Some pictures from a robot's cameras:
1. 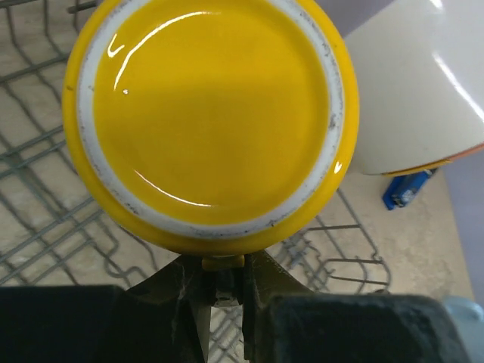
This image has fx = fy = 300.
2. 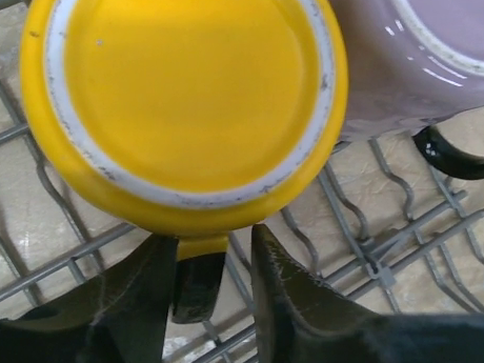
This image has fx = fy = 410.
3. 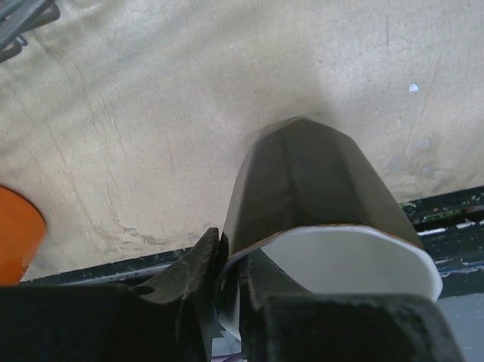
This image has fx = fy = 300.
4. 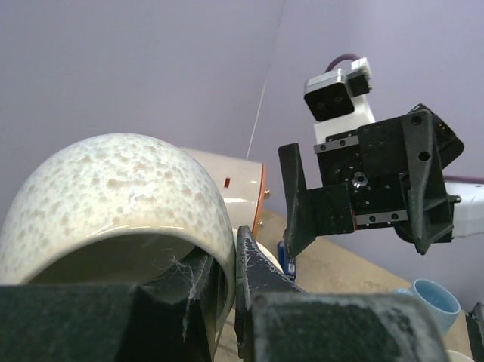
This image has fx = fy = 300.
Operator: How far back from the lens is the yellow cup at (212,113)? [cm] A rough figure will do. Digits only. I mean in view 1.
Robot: 8
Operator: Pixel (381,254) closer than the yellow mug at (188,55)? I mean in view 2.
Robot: No
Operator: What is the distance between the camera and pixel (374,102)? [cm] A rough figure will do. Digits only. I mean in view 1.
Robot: 32
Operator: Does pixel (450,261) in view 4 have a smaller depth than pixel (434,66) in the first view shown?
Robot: No
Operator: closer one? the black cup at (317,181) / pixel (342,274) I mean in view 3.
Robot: black cup at (317,181)
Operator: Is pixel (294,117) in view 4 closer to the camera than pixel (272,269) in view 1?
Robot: No
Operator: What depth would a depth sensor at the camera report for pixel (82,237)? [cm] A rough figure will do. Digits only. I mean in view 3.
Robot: 26
